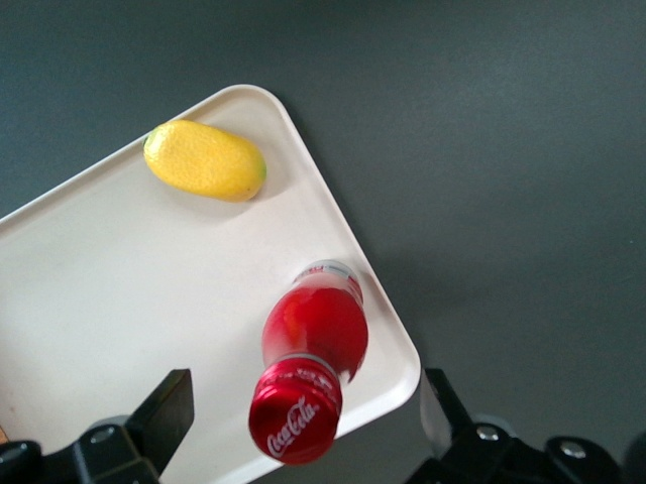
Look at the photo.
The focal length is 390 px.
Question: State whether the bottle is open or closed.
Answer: closed

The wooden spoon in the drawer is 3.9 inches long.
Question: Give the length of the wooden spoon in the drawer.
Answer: 3.9 inches

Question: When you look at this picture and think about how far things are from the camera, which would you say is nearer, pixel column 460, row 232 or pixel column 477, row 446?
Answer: pixel column 477, row 446

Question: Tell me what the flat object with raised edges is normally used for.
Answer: carrying or serving items

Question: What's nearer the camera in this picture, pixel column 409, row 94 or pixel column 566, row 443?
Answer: pixel column 566, row 443

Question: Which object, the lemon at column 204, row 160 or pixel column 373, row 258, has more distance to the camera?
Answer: pixel column 373, row 258

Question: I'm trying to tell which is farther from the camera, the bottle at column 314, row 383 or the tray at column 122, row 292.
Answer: the tray

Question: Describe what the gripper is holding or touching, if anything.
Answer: The gripper does not appear to be holding anything.

